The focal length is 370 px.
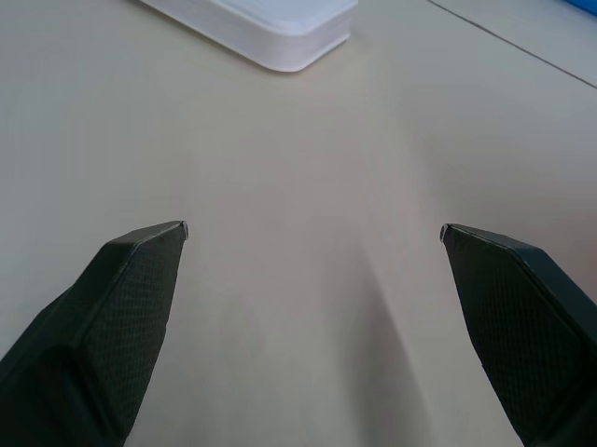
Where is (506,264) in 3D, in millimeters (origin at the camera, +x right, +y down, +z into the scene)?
(41, 8, 72)

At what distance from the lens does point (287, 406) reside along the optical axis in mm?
105

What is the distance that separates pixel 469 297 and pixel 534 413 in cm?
2.7

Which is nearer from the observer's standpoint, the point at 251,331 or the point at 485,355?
the point at 485,355

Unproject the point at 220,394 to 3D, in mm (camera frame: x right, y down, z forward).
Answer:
(-20, 48, 102)

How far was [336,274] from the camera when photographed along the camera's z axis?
0.436 feet

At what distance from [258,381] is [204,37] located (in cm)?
18.8

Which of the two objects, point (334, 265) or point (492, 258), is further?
point (334, 265)

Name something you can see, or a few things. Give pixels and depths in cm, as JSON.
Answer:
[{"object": "box", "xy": [270, 29], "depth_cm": 18.0}]

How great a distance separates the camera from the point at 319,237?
14.1cm

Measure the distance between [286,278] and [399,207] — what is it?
0.061m

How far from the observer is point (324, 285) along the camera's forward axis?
0.130m

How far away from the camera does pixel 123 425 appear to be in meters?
0.065

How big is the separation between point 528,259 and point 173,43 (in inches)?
8.01

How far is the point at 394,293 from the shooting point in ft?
0.429

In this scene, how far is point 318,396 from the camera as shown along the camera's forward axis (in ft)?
0.354

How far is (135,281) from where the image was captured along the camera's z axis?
0.227 feet

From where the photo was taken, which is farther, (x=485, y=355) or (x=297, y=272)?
(x=297, y=272)
